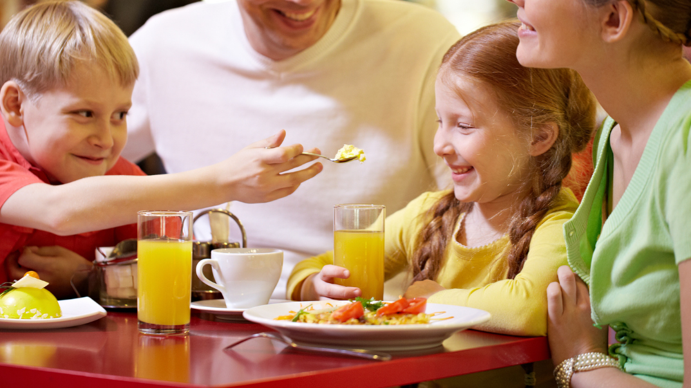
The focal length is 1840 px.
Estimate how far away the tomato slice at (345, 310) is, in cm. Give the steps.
Edges: (331, 316), (363, 309)
Physical span ~ 3.8 cm
Span in pixels = sqrt((363 - 331)**2 + (316 - 309)**2) = 33 px
Depth = focal length * physical span / span in pixels = 1840 * 3.8 / 33 = 211.9 cm
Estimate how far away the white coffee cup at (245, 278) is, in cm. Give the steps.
Edges: (196, 272), (281, 272)
Physical span ~ 10.4 cm
Span in pixels = 281 - 196 = 85 px
Depth = focal length * physical span / span in pixels = 1840 * 10.4 / 85 = 225.1 cm
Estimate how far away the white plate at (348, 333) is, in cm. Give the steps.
Edges: (244, 313), (486, 321)
Physical span ~ 27.2 cm
Span in pixels = sqrt((486 - 244)**2 + (321 - 313)**2) = 242 px
Depth = focal length * physical span / span in pixels = 1840 * 27.2 / 242 = 206.8 cm
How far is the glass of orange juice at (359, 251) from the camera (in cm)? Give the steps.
Edges: (363, 204), (362, 297)
Physical span ~ 11.7 cm
Span in pixels = sqrt((363 - 362)**2 + (297 - 204)**2) = 93 px
Depth = focal length * physical span / span in pixels = 1840 * 11.7 / 93 = 231.5 cm
